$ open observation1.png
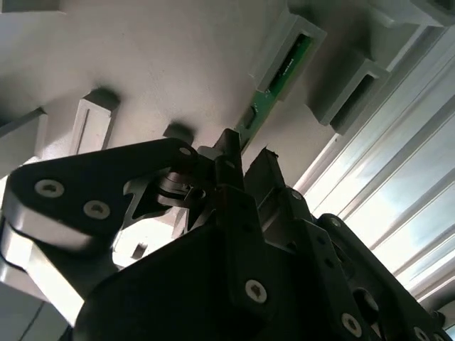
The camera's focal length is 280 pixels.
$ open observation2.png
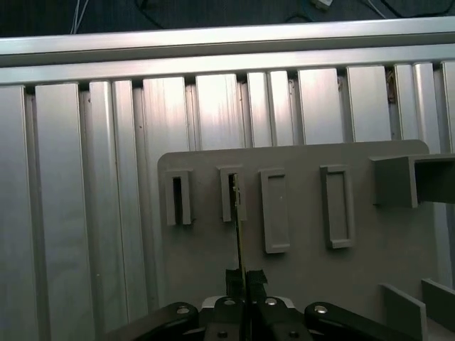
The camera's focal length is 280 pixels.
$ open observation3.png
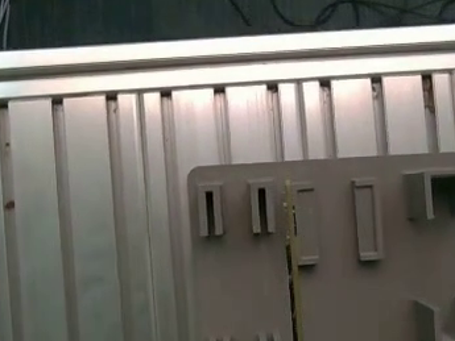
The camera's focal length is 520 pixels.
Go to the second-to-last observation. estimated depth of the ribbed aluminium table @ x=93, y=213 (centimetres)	20.8
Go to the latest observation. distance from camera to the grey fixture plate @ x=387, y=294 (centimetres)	37.6
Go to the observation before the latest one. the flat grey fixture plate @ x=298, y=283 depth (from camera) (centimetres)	20.6
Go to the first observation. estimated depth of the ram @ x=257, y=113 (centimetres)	14.4
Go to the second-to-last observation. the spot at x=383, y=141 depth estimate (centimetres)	21.4
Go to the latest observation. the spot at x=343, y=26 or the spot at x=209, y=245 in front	spot at x=209, y=245
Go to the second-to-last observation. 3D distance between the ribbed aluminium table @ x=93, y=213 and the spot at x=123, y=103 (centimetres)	8.5
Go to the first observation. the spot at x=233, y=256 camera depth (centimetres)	7.1
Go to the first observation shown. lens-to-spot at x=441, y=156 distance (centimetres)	17.7
